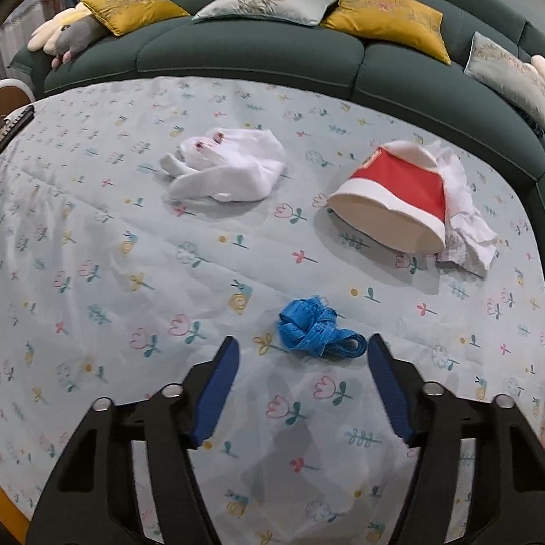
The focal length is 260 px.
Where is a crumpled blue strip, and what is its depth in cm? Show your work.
Pixel: (316, 328)
Endpoints: (303, 352), (337, 315)
Span in pixels = √((337 - 303)² + (352 - 315)²) = 50 px
Actual span ≈ 2.8 cm
Distance = focal length · actual span / span in pixels = 260 · 2.8 / 50 = 14.6 cm
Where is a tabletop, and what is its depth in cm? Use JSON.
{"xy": [90, 233], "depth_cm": 16.1}
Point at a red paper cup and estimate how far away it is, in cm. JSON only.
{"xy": [398, 199], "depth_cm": 16.7}
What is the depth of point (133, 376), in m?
0.129
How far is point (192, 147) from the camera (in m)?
0.185
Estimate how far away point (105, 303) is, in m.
0.143
